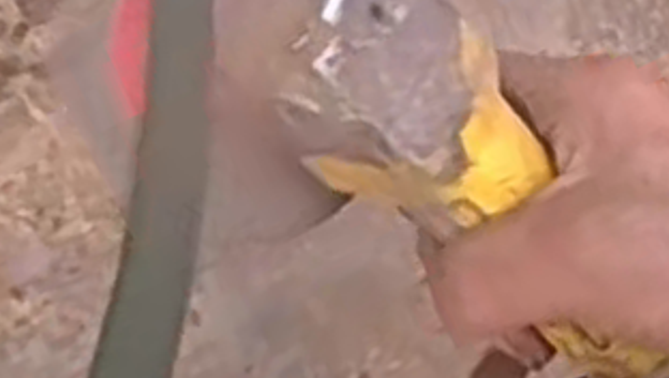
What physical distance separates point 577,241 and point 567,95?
0.151ft

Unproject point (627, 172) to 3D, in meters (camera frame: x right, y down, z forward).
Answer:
(0.078, -0.004, 0.391)

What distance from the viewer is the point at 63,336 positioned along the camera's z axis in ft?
2.429

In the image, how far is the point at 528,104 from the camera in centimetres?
41.2

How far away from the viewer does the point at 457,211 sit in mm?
402

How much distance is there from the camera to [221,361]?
72.4 centimetres

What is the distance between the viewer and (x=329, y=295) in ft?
2.383

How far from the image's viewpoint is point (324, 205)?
0.422 metres

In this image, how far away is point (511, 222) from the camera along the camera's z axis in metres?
0.395

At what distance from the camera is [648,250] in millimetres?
378

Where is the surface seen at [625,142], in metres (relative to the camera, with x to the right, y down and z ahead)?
(0.079, -0.013, 0.395)

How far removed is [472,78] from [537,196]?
0.037 meters

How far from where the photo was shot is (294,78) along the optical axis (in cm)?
37.4

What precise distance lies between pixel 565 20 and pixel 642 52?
0.044m

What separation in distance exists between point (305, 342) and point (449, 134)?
1.144 ft

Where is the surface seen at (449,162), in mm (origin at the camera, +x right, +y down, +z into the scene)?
(30, -7, 390)
